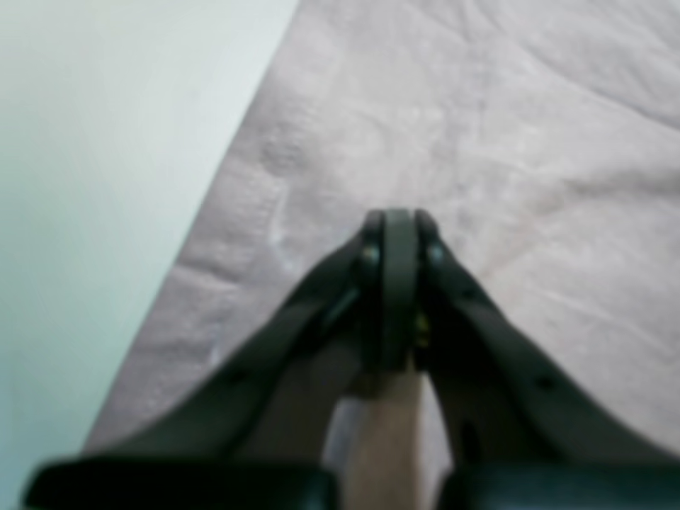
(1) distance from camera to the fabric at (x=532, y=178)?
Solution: 0.160m
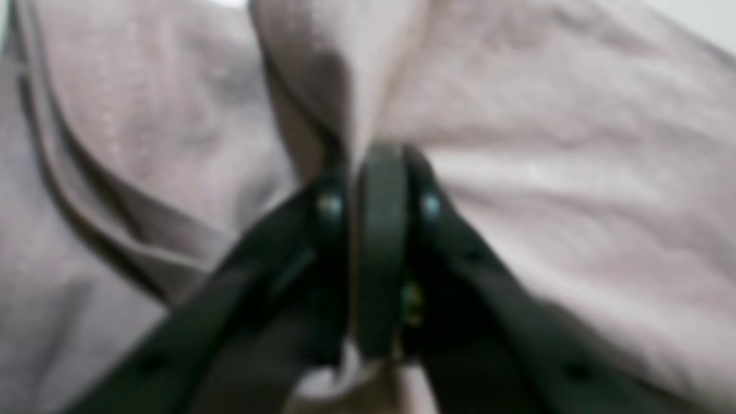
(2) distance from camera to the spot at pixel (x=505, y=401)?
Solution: 0.069m
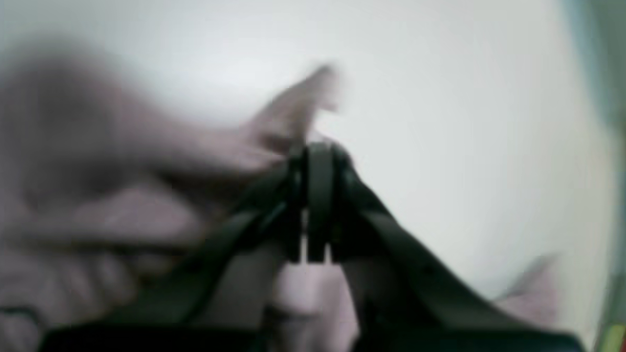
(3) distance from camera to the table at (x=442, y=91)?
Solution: 0.239m
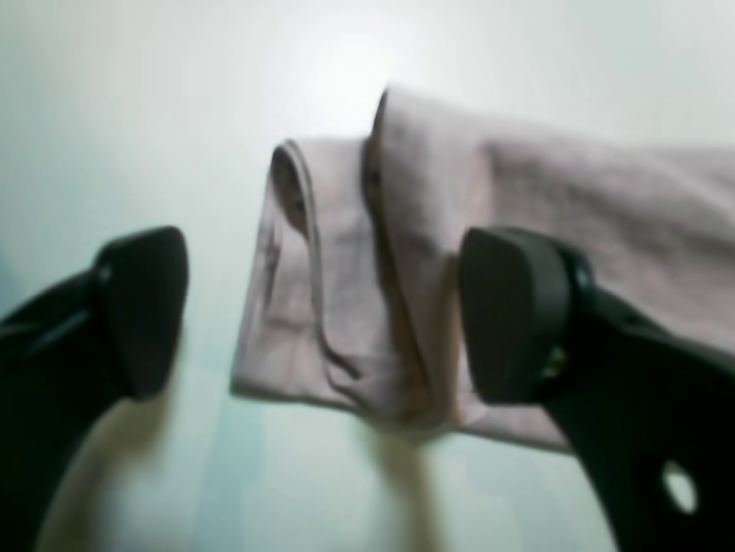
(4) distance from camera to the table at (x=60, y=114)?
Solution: 0.139m
